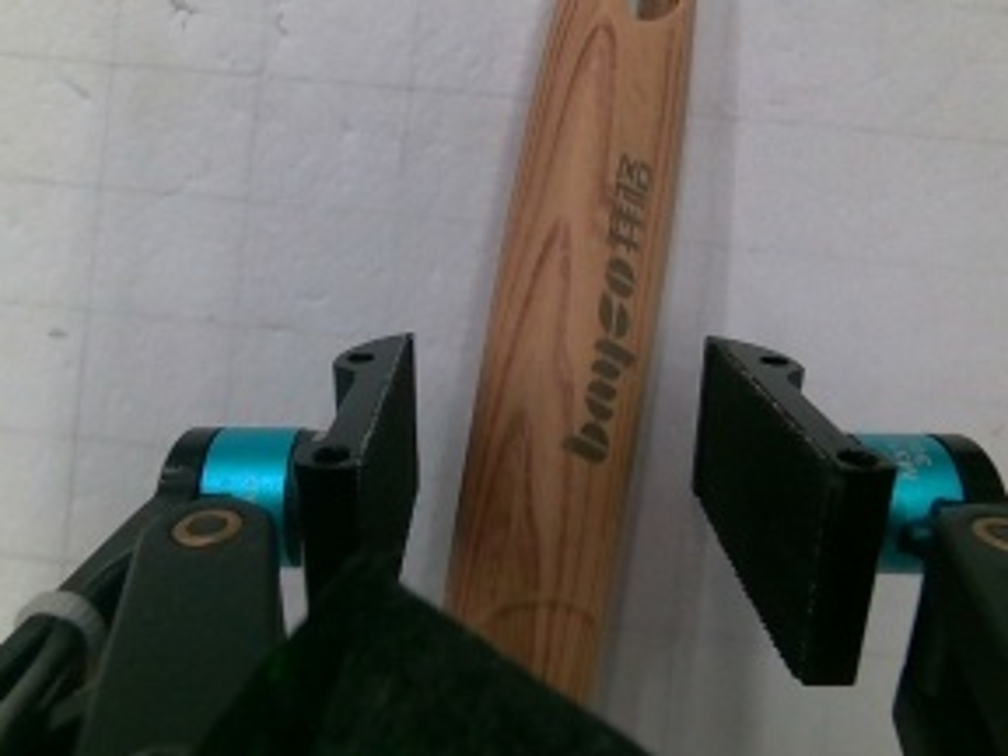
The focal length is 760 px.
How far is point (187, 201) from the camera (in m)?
0.117
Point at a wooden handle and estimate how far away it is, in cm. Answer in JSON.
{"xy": [586, 316], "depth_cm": 10.4}
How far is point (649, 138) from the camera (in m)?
0.106
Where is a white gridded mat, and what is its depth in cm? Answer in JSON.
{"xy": [61, 204], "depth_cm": 11.8}
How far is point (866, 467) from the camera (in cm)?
6.8
